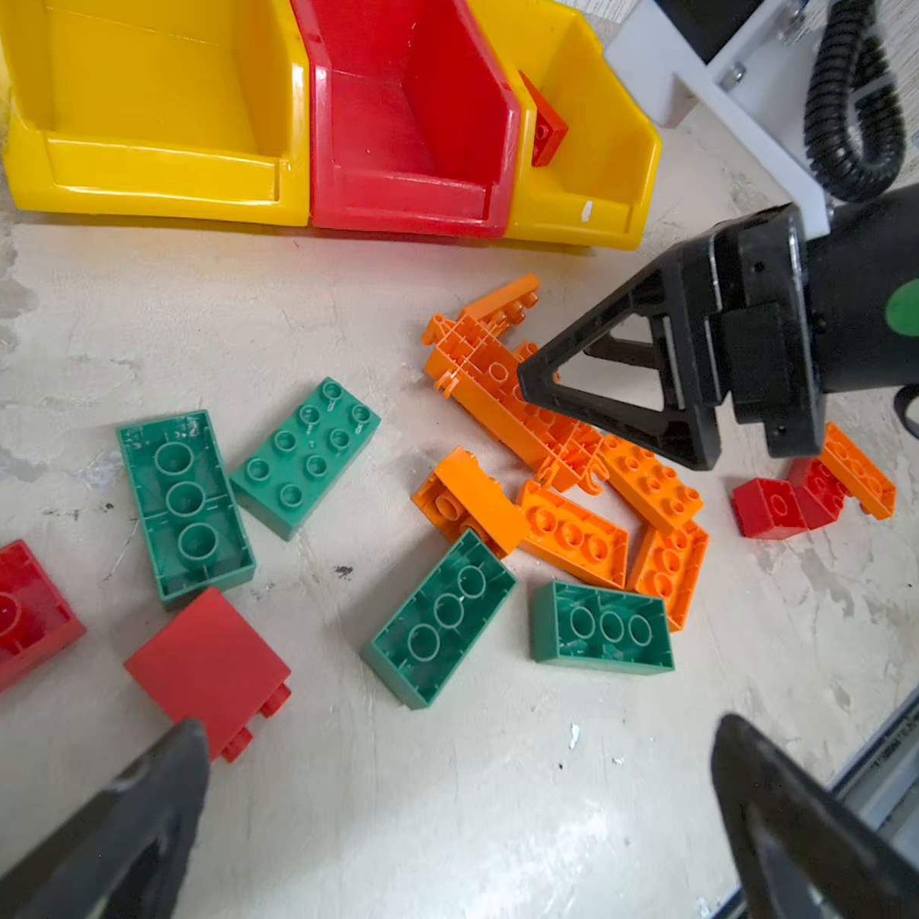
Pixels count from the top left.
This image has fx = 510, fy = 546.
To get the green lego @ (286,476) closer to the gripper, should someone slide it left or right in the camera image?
right
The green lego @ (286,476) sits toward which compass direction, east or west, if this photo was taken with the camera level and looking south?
east
